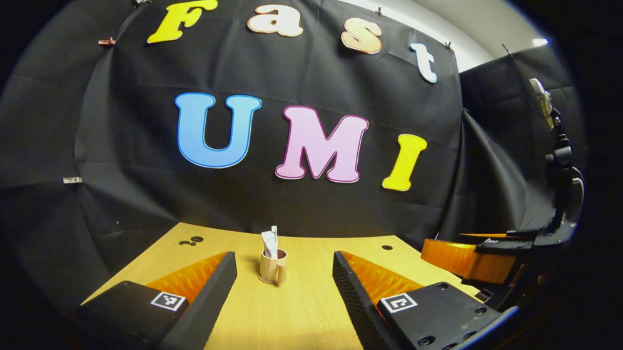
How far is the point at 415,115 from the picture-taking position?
0.761m

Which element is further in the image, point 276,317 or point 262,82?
point 262,82

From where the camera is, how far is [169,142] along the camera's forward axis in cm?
57.5

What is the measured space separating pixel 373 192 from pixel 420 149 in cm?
30.8

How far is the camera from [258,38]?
1.921 ft

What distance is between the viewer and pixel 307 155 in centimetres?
72.7

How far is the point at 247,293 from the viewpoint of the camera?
1.387ft

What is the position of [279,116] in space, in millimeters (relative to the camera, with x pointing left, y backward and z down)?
(111, -675, -235)

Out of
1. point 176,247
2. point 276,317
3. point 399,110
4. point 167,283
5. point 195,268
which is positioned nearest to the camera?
point 167,283

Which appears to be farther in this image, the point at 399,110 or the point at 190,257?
the point at 399,110

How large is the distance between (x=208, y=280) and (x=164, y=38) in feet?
3.143

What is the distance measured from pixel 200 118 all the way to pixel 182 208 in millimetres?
403

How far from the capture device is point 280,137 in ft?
2.264

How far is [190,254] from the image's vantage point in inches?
20.61

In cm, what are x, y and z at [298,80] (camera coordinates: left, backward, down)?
(4.2, -66.4, -39.3)

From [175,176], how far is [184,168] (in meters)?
0.055

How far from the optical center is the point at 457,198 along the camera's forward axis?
0.800 metres

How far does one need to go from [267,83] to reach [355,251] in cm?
79.4

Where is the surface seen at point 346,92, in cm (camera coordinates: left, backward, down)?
(-14.5, -70.8, -36.3)

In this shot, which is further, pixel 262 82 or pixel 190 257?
pixel 262 82

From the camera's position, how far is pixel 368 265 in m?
0.123

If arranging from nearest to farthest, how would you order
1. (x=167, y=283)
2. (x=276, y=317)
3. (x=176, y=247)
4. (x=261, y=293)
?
(x=167, y=283)
(x=276, y=317)
(x=261, y=293)
(x=176, y=247)

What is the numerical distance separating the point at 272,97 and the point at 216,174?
1.230 feet
